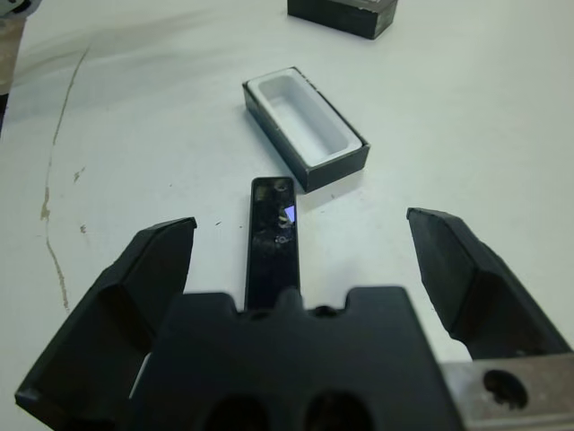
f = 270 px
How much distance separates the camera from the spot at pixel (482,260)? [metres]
0.074 m
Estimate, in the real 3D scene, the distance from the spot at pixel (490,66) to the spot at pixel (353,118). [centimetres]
15.8 cm
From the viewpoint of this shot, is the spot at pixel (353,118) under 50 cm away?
Yes
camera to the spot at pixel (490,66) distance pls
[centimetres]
25.2 cm
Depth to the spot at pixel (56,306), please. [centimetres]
14.3 cm
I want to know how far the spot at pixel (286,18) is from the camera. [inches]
12.0 in
